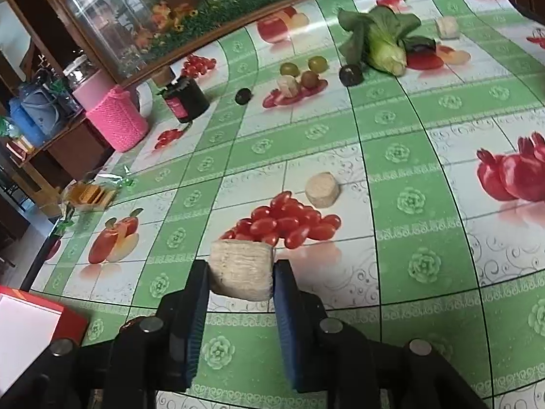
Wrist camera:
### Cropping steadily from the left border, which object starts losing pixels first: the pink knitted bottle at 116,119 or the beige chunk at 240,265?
the pink knitted bottle

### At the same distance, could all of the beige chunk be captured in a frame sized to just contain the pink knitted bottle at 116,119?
yes

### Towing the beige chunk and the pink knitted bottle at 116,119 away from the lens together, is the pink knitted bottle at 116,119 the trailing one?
no

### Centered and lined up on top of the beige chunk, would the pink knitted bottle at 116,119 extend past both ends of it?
yes

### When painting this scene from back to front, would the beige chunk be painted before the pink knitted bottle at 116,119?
no

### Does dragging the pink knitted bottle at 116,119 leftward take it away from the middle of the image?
yes

